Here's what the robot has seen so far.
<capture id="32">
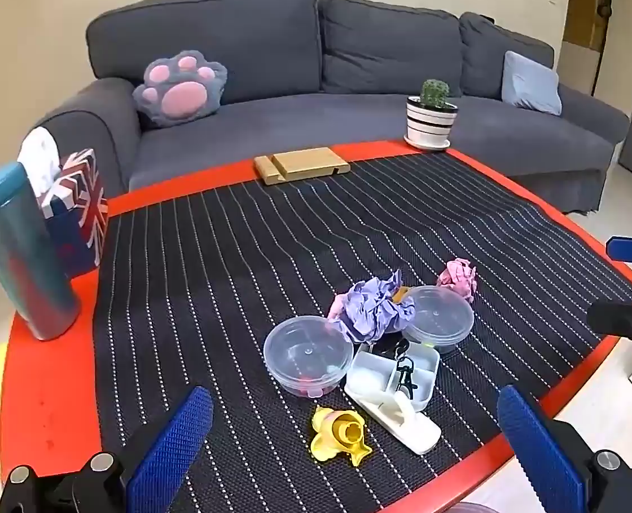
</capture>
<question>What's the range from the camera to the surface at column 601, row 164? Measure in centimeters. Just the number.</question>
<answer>122.5</answer>
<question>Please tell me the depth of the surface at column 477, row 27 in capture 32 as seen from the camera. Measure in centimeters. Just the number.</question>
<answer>118.8</answer>
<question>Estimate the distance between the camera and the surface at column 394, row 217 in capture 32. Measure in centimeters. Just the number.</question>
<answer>40.5</answer>
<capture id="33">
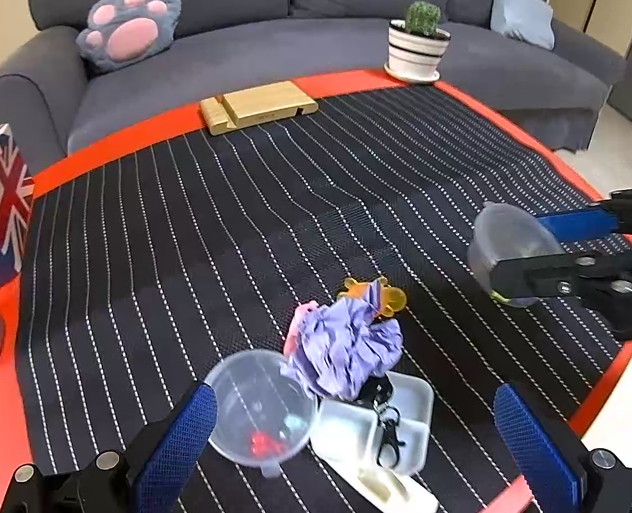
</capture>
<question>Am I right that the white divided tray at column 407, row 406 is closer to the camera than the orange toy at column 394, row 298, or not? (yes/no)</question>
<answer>Yes.</answer>
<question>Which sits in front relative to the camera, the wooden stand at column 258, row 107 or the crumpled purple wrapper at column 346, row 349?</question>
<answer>crumpled purple wrapper</answer>
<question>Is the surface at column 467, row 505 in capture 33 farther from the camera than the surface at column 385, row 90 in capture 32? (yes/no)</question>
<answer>No.</answer>
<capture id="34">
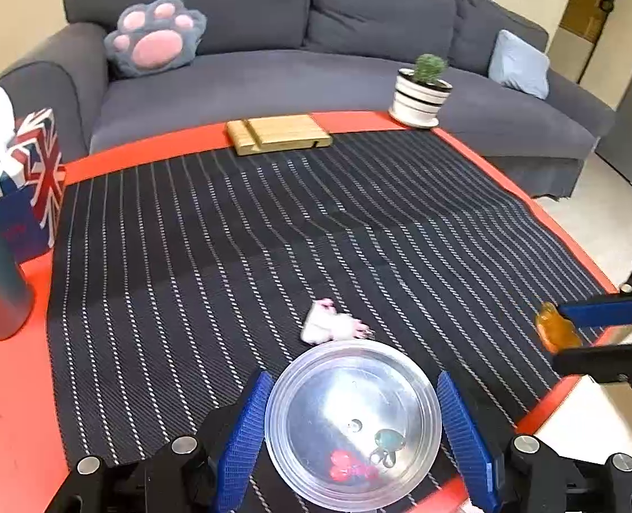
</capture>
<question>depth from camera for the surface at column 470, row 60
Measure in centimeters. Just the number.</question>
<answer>125.5</answer>
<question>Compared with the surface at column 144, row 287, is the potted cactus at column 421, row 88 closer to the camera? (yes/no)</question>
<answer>No.</answer>
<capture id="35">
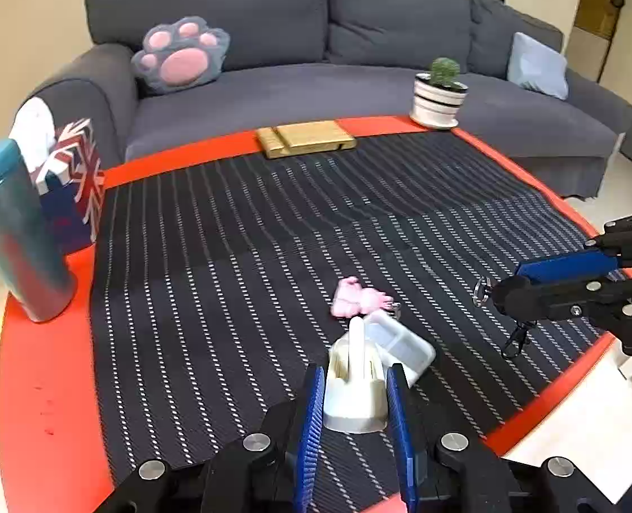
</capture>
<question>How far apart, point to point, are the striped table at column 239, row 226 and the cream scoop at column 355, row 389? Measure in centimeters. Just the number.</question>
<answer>26.1</answer>
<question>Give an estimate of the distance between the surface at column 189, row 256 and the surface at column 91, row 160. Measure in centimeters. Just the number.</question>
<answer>21.7</answer>
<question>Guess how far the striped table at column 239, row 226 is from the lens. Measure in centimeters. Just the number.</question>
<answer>34.5</answer>
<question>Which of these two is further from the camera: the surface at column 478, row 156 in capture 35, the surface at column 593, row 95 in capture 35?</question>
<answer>surface at column 593, row 95 in capture 35</answer>
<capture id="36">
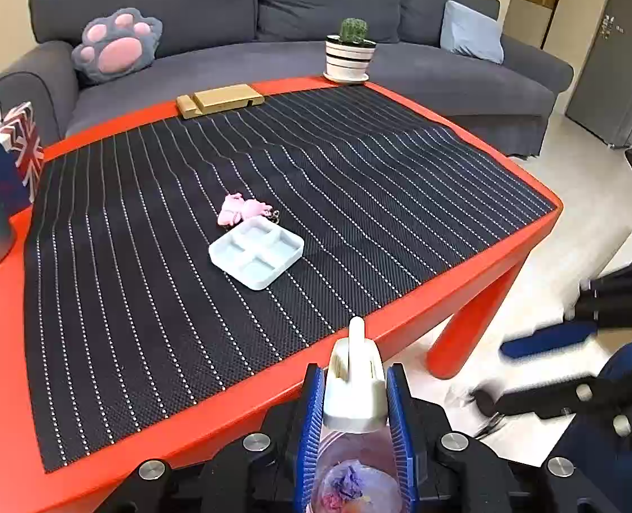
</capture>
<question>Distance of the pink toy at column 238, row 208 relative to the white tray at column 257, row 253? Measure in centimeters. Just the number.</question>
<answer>5.7</answer>
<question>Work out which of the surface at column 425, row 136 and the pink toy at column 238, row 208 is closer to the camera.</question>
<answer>pink toy at column 238, row 208</answer>
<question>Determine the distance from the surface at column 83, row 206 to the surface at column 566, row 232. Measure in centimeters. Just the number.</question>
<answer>151.2</answer>
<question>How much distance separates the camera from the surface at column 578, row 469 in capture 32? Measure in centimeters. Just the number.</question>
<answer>5.2</answer>
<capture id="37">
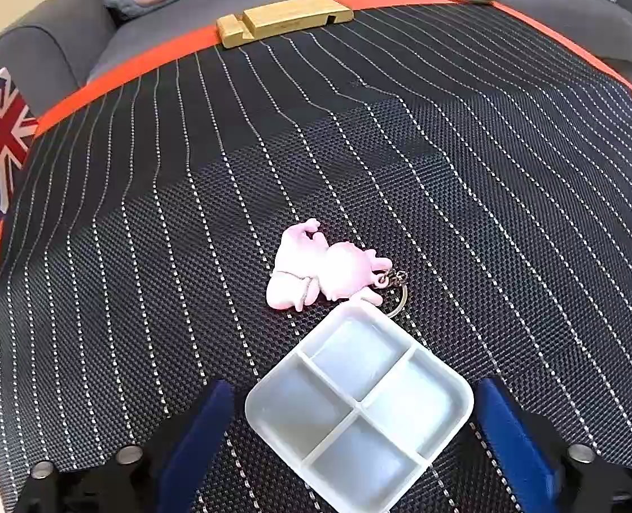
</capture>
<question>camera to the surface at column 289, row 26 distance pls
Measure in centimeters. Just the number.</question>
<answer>27.8</answer>
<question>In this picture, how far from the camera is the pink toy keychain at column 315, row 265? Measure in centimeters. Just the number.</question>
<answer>12.7</answer>
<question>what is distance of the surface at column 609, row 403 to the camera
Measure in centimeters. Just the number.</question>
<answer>9.2</answer>
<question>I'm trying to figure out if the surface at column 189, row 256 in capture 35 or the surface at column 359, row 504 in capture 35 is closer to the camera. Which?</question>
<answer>surface at column 359, row 504 in capture 35</answer>
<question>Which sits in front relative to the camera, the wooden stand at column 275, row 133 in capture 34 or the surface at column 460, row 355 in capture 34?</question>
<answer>surface at column 460, row 355 in capture 34</answer>
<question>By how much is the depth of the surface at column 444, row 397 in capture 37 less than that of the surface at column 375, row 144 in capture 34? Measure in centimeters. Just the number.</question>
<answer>39.3</answer>
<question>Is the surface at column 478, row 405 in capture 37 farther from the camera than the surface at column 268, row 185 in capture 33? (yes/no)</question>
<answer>No.</answer>
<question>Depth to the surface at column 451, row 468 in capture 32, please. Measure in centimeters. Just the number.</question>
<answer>17.4</answer>
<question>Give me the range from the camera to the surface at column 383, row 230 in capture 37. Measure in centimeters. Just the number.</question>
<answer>14.7</answer>
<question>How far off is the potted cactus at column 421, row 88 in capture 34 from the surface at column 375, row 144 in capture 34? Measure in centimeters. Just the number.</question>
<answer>13.6</answer>
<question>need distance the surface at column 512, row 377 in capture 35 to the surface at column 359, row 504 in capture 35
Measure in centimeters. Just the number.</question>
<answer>15.1</answer>
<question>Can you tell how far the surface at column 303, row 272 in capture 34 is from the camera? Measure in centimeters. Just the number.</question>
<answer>28.9</answer>
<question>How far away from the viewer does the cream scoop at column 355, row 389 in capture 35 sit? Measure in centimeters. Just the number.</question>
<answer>11.2</answer>
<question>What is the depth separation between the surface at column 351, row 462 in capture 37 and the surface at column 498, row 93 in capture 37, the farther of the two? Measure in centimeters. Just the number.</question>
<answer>11.1</answer>
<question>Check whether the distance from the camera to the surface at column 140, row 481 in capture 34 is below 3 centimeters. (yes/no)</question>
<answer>No.</answer>
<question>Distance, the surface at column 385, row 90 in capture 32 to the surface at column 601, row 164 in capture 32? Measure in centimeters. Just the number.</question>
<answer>112.1</answer>
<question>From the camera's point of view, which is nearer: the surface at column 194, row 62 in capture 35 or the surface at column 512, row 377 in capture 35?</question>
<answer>surface at column 512, row 377 in capture 35</answer>
